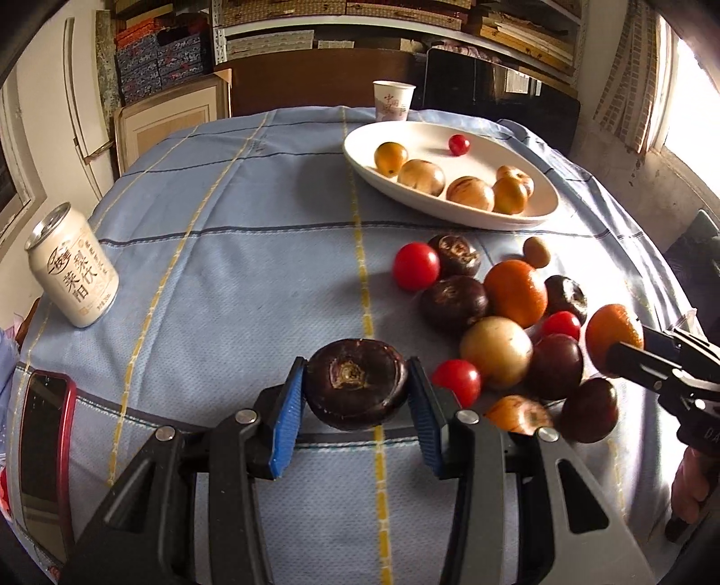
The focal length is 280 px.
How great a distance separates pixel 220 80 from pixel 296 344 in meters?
1.282

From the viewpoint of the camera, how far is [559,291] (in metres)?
0.168

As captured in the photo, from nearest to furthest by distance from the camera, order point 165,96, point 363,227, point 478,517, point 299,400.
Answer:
point 478,517, point 299,400, point 363,227, point 165,96

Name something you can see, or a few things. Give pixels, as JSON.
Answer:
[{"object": "dark brown water chestnut", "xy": [355, 389]}, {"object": "white drink can", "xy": [74, 270]}, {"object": "tangerine", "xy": [614, 331]}, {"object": "red-cased phone", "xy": [42, 432]}]

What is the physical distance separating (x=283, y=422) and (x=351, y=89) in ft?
4.303

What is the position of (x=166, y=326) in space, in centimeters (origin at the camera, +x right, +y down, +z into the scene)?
(-13.0, 2.1, 15.8)

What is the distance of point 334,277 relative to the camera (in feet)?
0.625

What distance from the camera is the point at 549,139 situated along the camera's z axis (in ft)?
3.475

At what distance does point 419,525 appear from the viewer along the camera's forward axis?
0.310 feet

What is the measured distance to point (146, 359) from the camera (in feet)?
0.462

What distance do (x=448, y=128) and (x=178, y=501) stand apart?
1.546 ft

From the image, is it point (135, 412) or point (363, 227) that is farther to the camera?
point (363, 227)

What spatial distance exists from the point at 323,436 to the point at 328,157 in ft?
1.022

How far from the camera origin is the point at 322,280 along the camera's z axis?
18.9cm

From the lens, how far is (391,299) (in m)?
0.180

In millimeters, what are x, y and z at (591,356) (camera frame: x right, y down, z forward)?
(143, 36, 120)

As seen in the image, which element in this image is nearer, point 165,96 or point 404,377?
point 404,377

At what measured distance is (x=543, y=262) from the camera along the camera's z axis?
198mm
